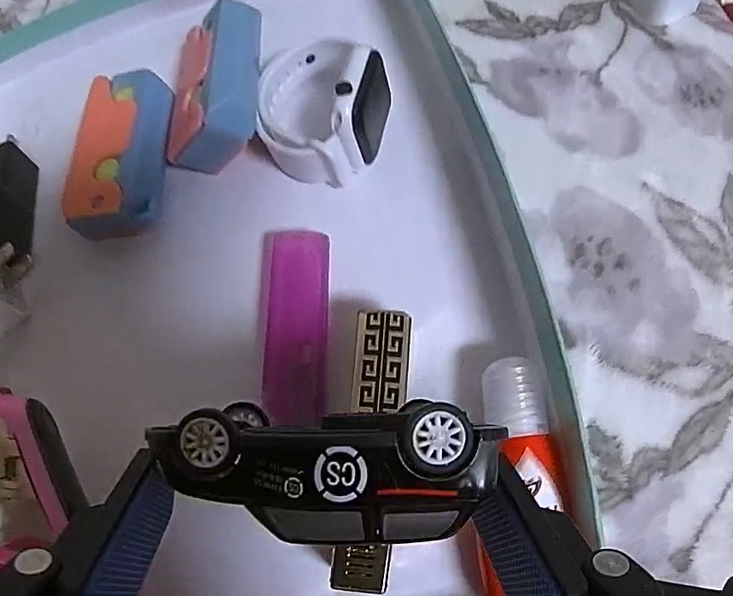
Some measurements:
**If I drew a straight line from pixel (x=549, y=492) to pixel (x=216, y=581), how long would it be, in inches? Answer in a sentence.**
The distance separating pixel (x=549, y=492) and pixel (x=216, y=581) is roughly 4.2 inches.

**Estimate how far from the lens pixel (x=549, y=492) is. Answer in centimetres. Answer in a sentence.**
The distance between the lens and pixel (x=549, y=492) is 13.5 centimetres.

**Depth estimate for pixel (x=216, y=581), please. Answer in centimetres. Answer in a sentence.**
From where the picture was taken, pixel (x=216, y=581) is about 14.8 centimetres away.

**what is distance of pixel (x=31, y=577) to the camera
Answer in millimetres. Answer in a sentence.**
Pixel (x=31, y=577) is at a depth of 59 millimetres.

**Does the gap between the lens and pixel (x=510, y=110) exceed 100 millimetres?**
yes

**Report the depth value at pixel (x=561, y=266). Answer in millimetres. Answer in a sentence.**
The range from the camera to pixel (x=561, y=266) is 177 millimetres.

